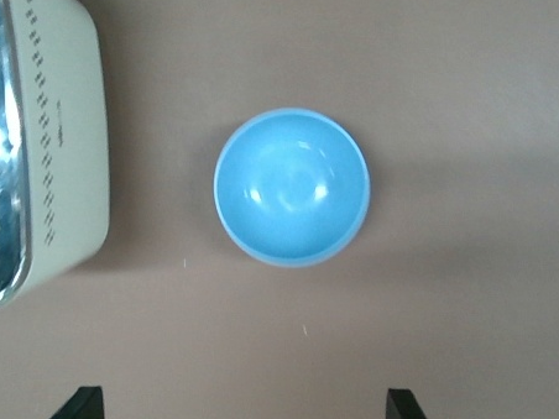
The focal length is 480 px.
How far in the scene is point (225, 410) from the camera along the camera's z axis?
0.494 m

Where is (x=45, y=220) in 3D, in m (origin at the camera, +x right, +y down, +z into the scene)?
(-0.158, 0.008, 0.320)

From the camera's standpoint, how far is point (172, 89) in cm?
45.9

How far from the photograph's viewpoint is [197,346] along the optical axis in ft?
1.595

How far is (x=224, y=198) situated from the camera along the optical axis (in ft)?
1.432

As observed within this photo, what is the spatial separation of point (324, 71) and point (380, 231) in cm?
16.4

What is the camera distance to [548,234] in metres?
0.477

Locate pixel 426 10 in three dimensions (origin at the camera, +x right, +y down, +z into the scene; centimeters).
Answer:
(13.5, -18.4, 45.4)

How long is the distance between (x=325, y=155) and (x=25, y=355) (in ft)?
1.212

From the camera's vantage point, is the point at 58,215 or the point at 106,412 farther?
the point at 106,412

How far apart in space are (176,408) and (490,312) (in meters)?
0.341

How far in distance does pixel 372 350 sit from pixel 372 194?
0.527 feet

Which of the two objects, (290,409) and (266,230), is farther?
(290,409)

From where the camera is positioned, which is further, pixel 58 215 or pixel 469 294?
pixel 469 294

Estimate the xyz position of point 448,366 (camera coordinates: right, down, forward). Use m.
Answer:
(0.176, 0.164, 0.491)

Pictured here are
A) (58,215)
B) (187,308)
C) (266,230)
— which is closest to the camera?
(58,215)

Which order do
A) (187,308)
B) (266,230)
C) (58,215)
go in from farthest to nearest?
(187,308) → (266,230) → (58,215)

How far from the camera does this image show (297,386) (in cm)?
49.2

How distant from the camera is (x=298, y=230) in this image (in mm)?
454

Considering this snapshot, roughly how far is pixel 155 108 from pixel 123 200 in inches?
3.74

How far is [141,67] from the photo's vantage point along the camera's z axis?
45.6cm

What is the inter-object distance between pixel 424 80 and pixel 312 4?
0.417ft

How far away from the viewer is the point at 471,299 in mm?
483
